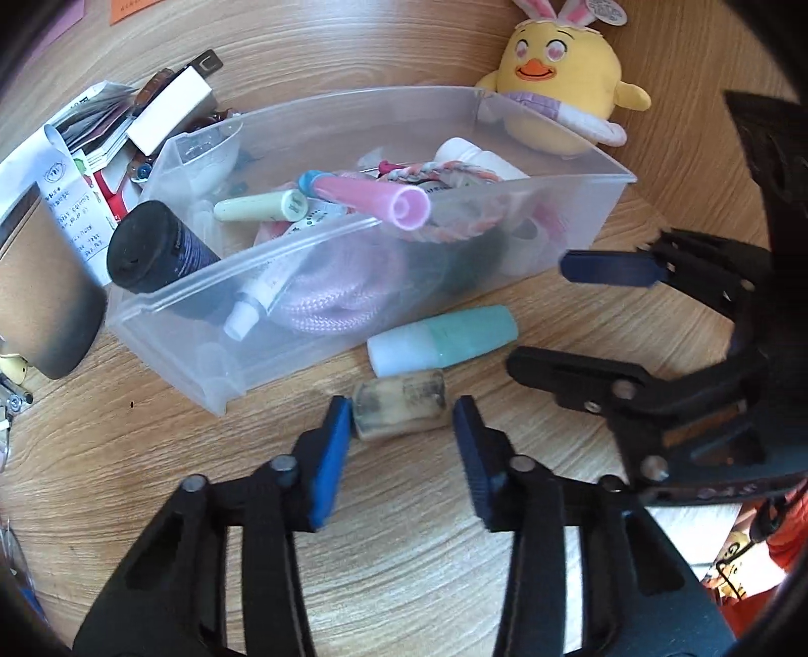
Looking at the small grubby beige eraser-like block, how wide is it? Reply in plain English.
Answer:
I'd estimate 0.024m.
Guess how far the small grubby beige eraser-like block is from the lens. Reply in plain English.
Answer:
I'd estimate 0.121m.
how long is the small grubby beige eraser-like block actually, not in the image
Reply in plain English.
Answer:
Roughly 0.038m at its longest.
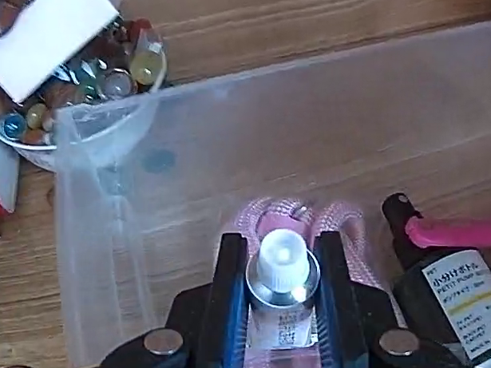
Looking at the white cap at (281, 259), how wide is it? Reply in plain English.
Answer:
I'd estimate 0.011m.
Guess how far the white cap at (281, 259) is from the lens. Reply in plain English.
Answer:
I'd estimate 0.100m.
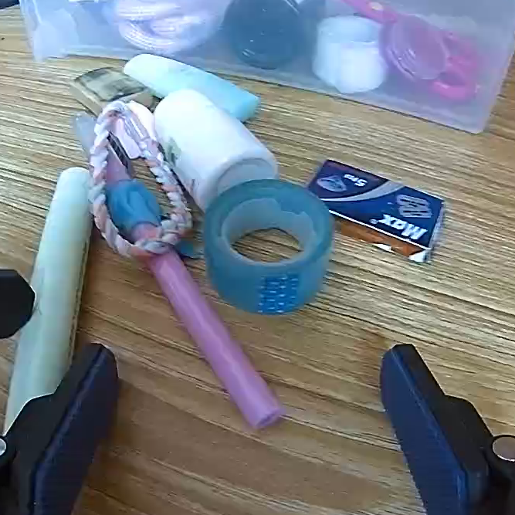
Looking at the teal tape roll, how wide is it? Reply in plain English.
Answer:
I'd estimate 0.036m.
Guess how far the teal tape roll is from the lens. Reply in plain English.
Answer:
I'd estimate 0.130m.
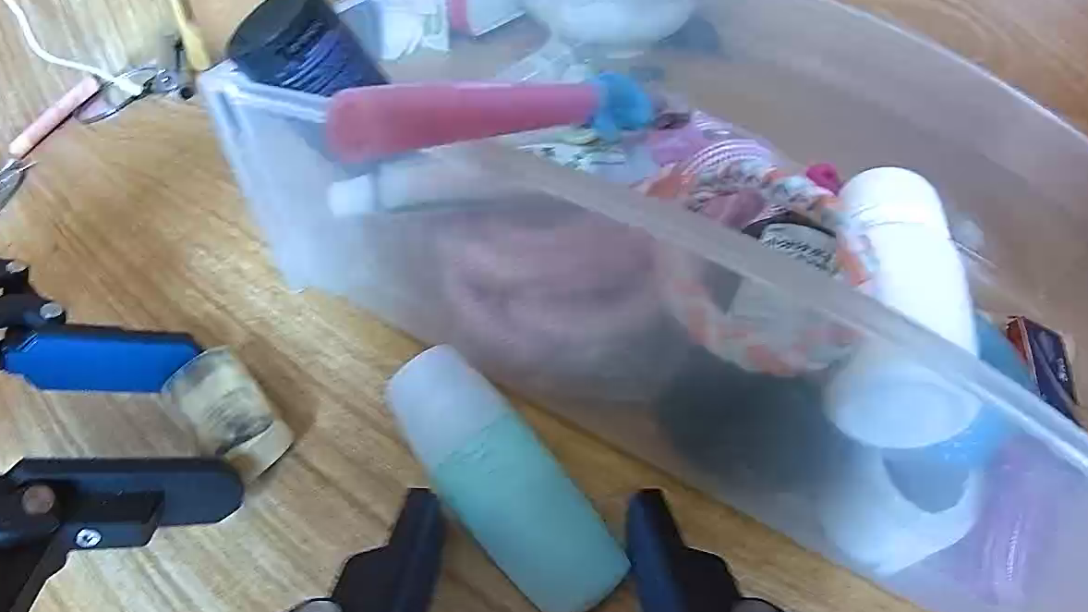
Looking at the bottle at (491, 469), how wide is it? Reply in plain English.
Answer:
I'd estimate 0.024m.
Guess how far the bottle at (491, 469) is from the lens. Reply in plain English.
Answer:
I'd estimate 0.118m.
